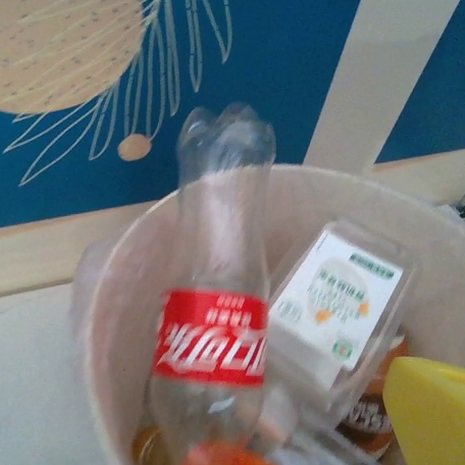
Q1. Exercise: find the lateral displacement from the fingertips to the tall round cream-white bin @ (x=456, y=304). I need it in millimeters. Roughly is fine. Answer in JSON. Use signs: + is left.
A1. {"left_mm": -193}

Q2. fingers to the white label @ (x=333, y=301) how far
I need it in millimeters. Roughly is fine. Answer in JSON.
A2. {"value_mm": 200}

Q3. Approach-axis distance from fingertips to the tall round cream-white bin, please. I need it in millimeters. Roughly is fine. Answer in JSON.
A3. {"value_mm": 163}

